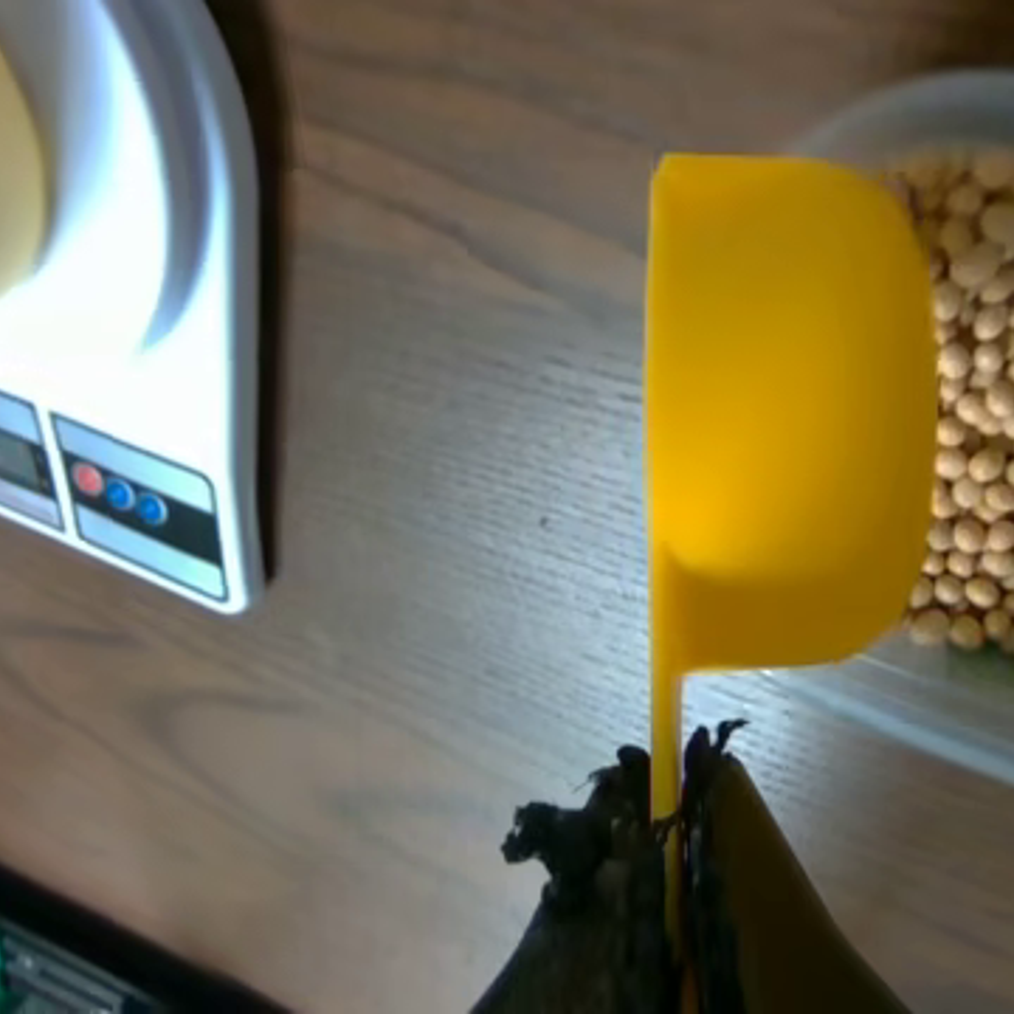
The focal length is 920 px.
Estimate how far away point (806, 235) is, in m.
0.099
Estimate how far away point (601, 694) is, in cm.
29.9
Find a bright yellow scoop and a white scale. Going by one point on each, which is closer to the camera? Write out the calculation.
Bright yellow scoop: at (787, 268), depth: about 9.7 cm
White scale: at (80, 395), depth: about 29.2 cm
Depths: 9.7 < 29.2
Answer: bright yellow scoop
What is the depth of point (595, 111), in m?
0.225
